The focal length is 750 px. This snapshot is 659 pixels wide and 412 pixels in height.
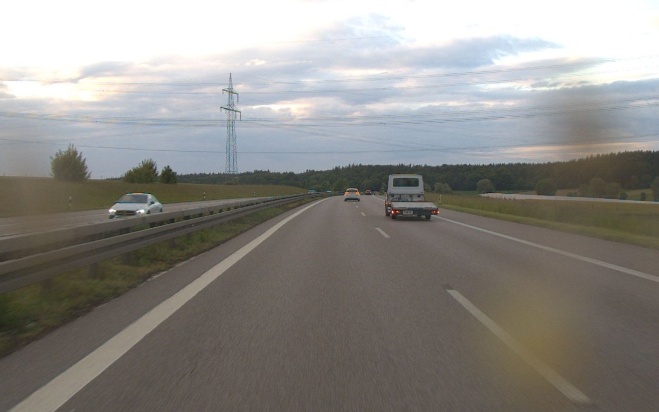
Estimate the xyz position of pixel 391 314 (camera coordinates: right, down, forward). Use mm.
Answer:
(758, 1265, 9292)

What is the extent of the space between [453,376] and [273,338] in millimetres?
2184

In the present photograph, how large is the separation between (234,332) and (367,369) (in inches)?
81.1

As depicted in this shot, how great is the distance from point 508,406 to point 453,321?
134 inches

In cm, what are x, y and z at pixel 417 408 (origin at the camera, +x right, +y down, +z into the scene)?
(62, 136, 535)

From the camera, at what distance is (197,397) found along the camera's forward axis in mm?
5558

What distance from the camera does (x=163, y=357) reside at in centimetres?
689

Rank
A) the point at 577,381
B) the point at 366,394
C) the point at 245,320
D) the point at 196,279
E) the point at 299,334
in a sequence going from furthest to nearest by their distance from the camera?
the point at 196,279 > the point at 245,320 > the point at 299,334 > the point at 577,381 > the point at 366,394

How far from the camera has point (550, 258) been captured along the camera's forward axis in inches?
666

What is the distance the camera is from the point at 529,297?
35.4 feet

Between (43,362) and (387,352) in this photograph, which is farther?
(387,352)

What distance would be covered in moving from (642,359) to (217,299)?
555 centimetres

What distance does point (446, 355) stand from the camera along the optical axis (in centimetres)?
705

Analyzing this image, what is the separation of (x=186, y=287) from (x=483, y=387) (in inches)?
261

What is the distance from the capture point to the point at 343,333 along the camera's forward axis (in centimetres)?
803

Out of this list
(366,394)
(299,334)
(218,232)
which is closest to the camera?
(366,394)

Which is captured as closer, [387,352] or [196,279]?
[387,352]

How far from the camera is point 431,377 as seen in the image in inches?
246

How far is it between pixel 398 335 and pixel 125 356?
9.25 feet

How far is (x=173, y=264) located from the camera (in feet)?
48.8

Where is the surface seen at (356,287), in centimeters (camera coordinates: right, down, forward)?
(42, 121, 1183)

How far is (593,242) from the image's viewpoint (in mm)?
22049

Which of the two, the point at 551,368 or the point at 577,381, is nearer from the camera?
the point at 577,381
